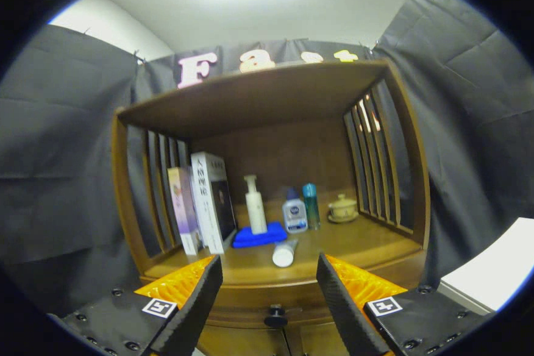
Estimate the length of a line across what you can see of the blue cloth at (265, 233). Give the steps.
Real size ≈ 12.7 cm
Edges: (234, 239), (284, 230)
Size in the image = √((284 - 234)² + (239 - 230)²) = 51 px
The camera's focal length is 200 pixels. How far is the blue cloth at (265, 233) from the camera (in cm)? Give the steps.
Depth = focal length · real size / size in the image = 200 · 12.7 / 51 = 49.8 cm
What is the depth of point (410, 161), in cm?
28.8
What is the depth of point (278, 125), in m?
0.628
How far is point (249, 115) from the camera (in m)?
0.497
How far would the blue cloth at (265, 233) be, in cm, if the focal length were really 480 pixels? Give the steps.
Depth = focal length · real size / size in the image = 480 · 12.7 / 51 = 119.5 cm
